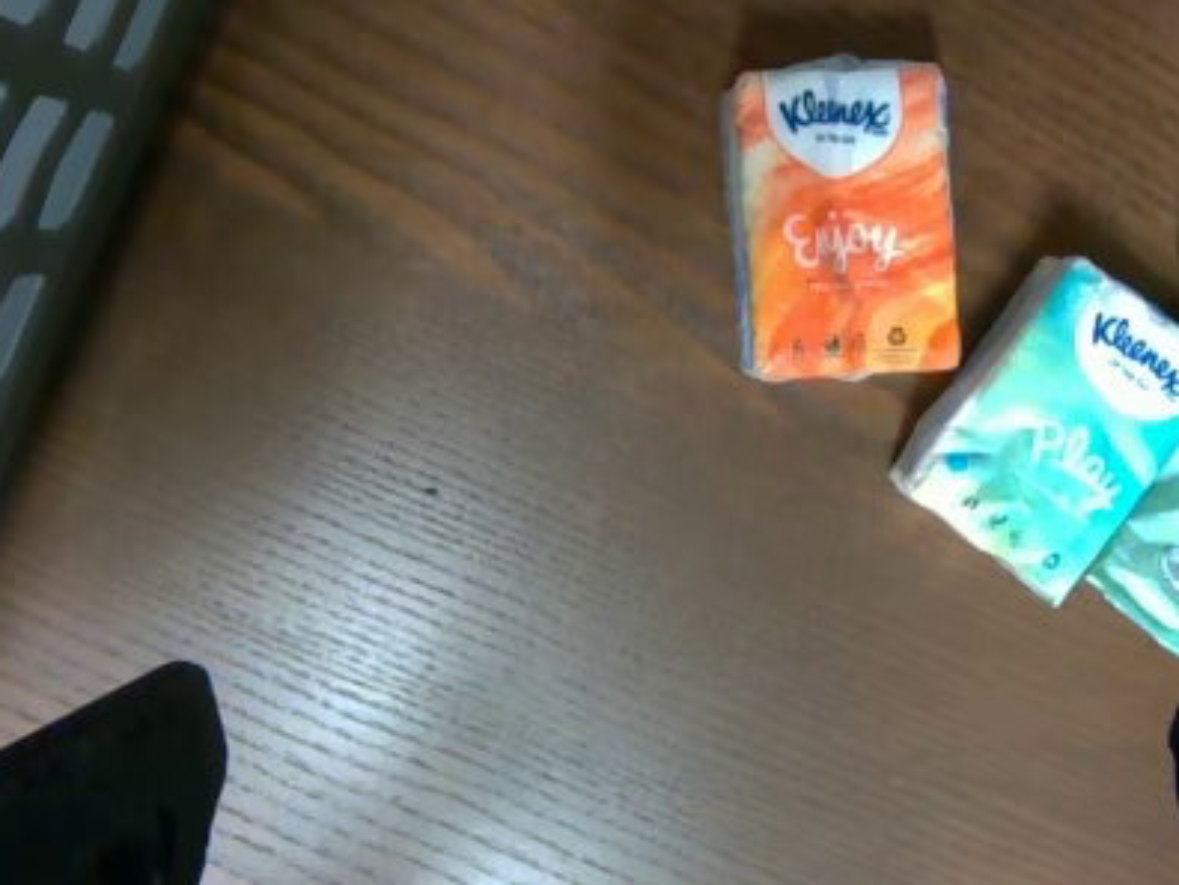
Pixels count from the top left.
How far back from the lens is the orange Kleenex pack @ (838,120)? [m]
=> 0.229 meters
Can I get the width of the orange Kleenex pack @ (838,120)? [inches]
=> 2.1 inches
